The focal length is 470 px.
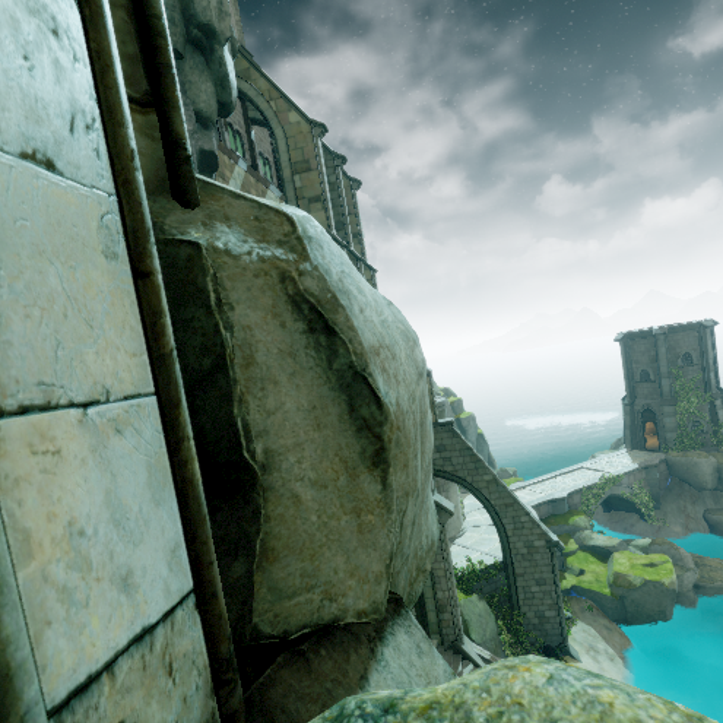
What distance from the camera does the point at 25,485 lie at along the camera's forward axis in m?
0.79

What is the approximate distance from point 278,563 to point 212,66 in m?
23.3

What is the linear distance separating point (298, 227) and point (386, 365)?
2.35 feet

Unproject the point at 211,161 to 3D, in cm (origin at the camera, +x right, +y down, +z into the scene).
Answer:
(-638, -847, 2106)

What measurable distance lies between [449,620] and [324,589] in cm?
1815

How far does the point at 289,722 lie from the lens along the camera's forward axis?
131 centimetres

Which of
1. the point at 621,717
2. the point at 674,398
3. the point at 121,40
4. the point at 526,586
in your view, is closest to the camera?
the point at 621,717

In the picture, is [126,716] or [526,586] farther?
[526,586]

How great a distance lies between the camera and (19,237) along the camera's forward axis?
2.87 feet

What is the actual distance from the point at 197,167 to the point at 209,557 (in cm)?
2251

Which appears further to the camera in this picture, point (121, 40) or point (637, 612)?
point (637, 612)

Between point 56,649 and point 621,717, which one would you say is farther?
point 621,717

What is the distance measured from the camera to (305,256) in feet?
6.67

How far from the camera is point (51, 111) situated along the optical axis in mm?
1008

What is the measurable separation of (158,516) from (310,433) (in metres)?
0.77

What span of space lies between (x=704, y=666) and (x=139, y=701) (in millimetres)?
29637

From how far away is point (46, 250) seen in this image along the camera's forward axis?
3.03 ft

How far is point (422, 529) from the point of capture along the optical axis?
2622 millimetres

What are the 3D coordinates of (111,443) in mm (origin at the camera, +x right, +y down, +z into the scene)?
(-513, 173, 982)

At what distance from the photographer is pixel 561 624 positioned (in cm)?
1975

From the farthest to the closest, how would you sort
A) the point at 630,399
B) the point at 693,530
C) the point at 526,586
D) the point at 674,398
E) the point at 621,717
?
the point at 630,399, the point at 674,398, the point at 693,530, the point at 526,586, the point at 621,717

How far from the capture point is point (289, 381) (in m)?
1.80

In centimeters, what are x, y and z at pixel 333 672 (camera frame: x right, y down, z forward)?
(-9, 106, 152)
